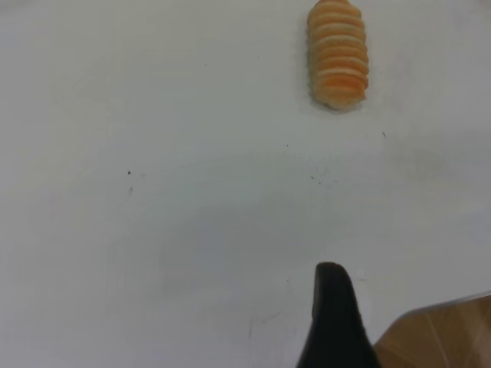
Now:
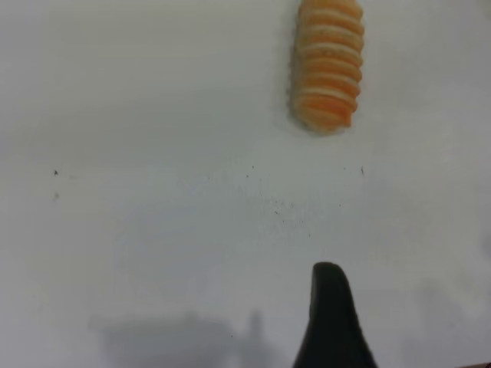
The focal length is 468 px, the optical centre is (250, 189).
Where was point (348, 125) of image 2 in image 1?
[363, 97]
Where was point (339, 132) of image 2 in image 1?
[358, 107]
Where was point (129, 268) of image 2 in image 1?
[194, 236]
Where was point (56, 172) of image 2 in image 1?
[129, 172]
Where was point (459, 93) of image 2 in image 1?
[461, 61]
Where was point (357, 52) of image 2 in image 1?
[361, 40]
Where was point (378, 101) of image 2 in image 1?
[388, 78]
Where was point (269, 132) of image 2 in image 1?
[297, 116]
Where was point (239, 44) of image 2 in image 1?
[262, 56]
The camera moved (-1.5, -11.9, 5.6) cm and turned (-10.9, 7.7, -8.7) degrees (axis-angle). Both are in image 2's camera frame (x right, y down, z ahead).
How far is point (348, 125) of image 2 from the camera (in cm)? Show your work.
Match in image 1: (363, 97)
Lens distortion: small
With the camera's turn undone = (363, 97) rotated by (10.9, -7.7, 8.7) degrees = (322, 18)
Parallax in y = 18 - 125 = -107 px
Pixels from centre = 18 - 189 = -171 px
Depth = (focal length × move down - pixels from centre × move ahead) / parallax = (468 × (-11.9) - (-171) × 5.6) / (-107) = (-5569.2 - (-957.6)) / (-107) = -4611.6 / (-107) = 43.1 cm
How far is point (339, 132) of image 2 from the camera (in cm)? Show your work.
Match in image 1: (358, 107)
Lens distortion: small
With the camera's turn undone = (358, 107) rotated by (10.9, -7.7, 8.7) degrees = (315, 28)
Parallax in y = 28 - 132 = -104 px
Pixels from centre = 28 - 189 = -161 px
Depth = (focal length × move down - pixels from centre × move ahead) / parallax = (468 × (-11.9) - (-161) × 5.6) / (-104) = (-5569.2 - (-901.6)) / (-104) = -4667.6 / (-104) = 44.9 cm
